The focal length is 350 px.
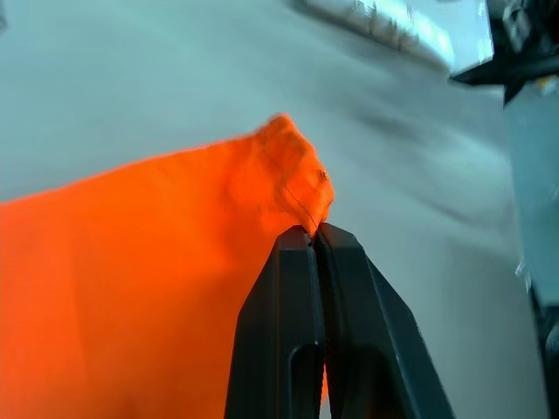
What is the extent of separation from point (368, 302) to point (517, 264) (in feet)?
0.787

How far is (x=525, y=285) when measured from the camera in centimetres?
23.9

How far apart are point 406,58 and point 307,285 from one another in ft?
1.030

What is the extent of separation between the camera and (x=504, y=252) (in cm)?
24.6

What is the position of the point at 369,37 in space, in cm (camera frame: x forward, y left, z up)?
(30.6, -8.1, 15.5)

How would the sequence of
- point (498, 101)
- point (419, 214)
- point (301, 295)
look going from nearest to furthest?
point (301, 295) < point (419, 214) < point (498, 101)

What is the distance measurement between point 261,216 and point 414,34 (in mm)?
270

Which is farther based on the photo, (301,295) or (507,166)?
(507,166)

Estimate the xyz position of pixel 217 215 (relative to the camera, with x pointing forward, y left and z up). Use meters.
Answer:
(0.132, 0.023, -0.002)

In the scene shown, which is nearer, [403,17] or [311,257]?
[311,257]

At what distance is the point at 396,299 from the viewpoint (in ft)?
0.219

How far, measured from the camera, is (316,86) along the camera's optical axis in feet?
0.832

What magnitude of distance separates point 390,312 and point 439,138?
255 millimetres

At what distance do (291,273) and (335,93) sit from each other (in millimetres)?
218

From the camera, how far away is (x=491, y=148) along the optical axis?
30.0 centimetres

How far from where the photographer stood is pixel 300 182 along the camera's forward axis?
0.103 metres

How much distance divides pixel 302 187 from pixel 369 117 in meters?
0.181

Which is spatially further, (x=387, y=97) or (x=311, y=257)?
(x=387, y=97)

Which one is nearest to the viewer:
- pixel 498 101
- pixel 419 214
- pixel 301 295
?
pixel 301 295

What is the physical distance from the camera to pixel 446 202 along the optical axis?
24.8 cm

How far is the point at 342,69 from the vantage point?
274 mm

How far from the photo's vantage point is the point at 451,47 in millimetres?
340

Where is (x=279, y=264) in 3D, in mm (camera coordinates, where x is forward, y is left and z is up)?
(72, 0, -11)
